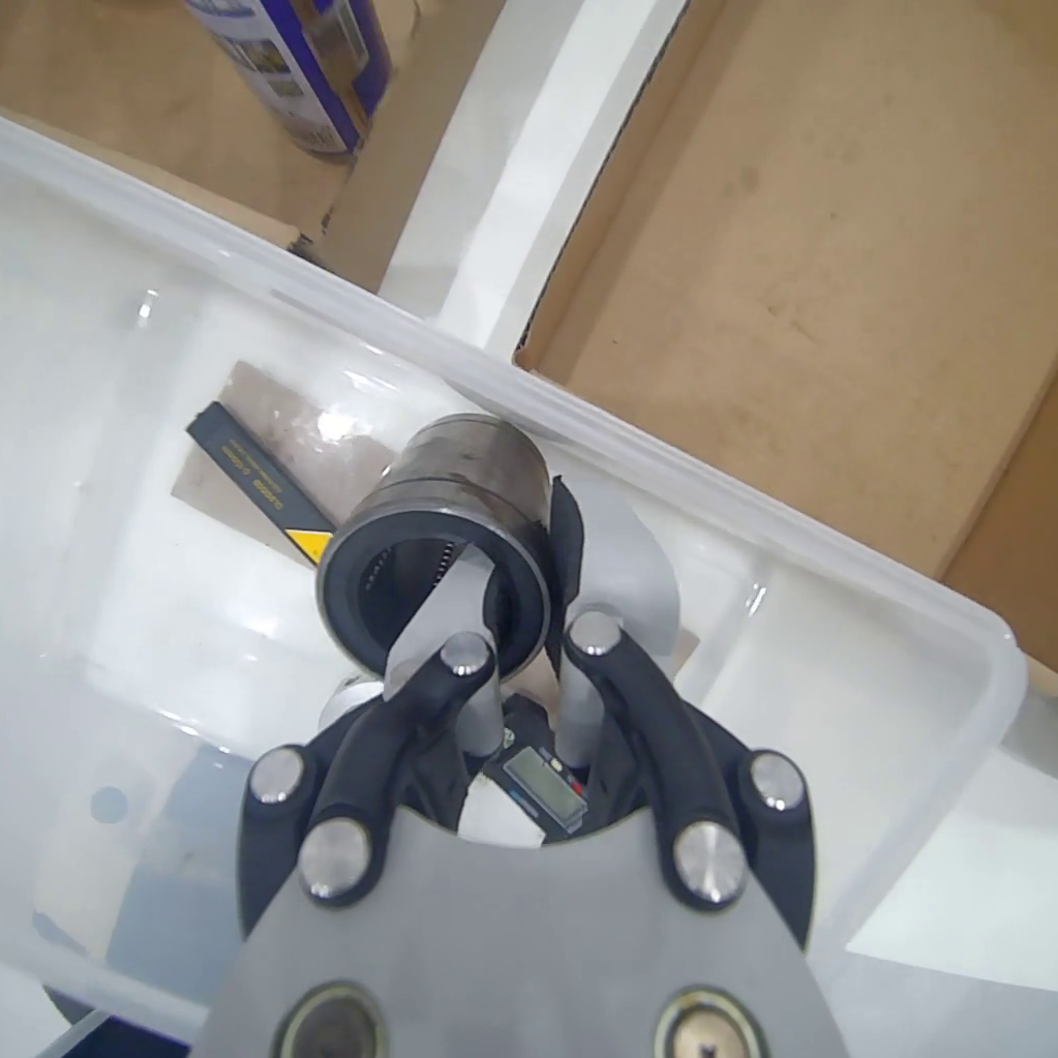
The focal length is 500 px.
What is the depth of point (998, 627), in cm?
11.4
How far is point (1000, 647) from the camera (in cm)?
11.4
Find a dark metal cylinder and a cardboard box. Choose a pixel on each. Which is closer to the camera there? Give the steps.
Dark metal cylinder: pixel (471, 479), depth ≈ 10.8 cm
Cardboard box: pixel (879, 260), depth ≈ 18.8 cm
Depths: 10.8 < 18.8
Answer: dark metal cylinder
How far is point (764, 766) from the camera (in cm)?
7.0
